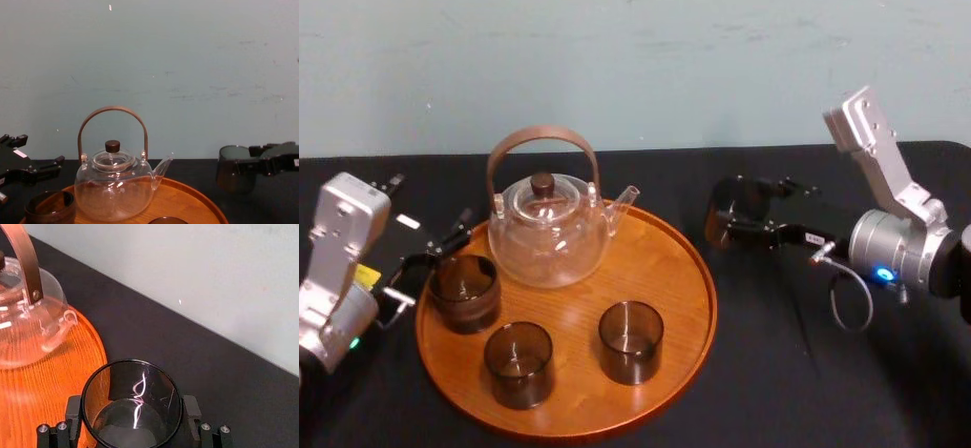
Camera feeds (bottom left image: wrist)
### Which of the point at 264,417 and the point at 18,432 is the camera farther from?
The point at 264,417

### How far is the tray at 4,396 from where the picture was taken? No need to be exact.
Approx. 287 millimeters

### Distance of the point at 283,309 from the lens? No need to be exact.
Approx. 335 millimeters

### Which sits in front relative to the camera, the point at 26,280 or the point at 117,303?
The point at 26,280

